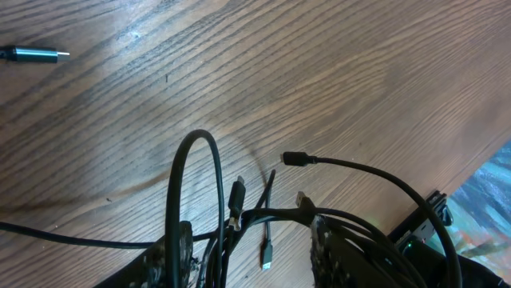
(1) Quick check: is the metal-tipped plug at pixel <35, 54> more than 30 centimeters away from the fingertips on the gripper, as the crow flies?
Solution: no
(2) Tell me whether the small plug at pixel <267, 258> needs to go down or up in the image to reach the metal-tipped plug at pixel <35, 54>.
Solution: up
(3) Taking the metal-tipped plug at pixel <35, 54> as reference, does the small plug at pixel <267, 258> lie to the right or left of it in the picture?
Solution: right
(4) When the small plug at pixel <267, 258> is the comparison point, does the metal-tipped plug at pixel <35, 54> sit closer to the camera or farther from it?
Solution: closer
